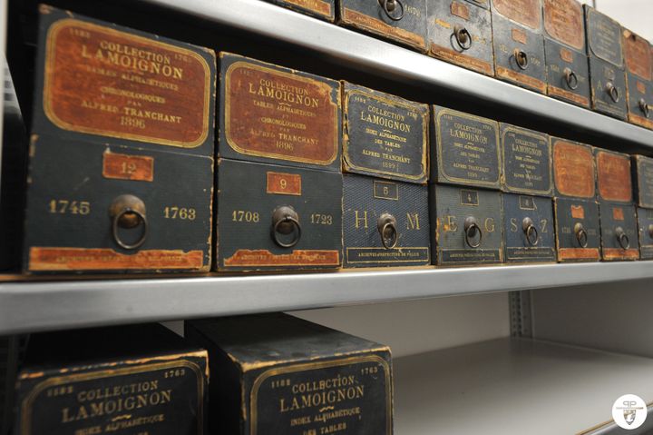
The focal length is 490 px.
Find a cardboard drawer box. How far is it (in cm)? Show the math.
Position in the image: (116, 208)
Endpoints: (27, 202), (210, 215)
Size in the image = √((210 - 27)² + (215 - 202)²) = 183 px
Actual size ≈ 12.7 cm
Depth = focal length · actual size / size in the image = 490 · 12.7 / 183 = 34.0 cm
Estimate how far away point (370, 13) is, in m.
0.491
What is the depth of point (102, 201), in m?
0.339
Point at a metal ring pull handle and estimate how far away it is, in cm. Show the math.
Position in the image: (128, 219)
Endpoints: (125, 195), (132, 249)
Size in the image = √((132 - 125)² + (249 - 195)²) = 54 px
Actual size ≈ 3.8 cm
Depth = focal length · actual size / size in the image = 490 · 3.8 / 54 = 34.5 cm
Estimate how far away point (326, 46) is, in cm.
45.0
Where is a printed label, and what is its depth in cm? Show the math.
Position in the image: (125, 85)
Endpoints: (45, 62), (207, 111)
Size in the image = √((207 - 45)² + (111 - 62)²) = 169 px
Actual size ≈ 12.1 cm
Depth = focal length · actual size / size in the image = 490 · 12.1 / 169 = 35.1 cm
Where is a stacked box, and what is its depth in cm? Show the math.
Position in the image: (118, 151)
Endpoints: (114, 25), (123, 271)
Size in the image = √((123 - 114)² + (271 - 25)²) = 246 px
Actual size ≈ 17.2 cm
Depth = focal length · actual size / size in the image = 490 · 17.2 / 246 = 34.3 cm
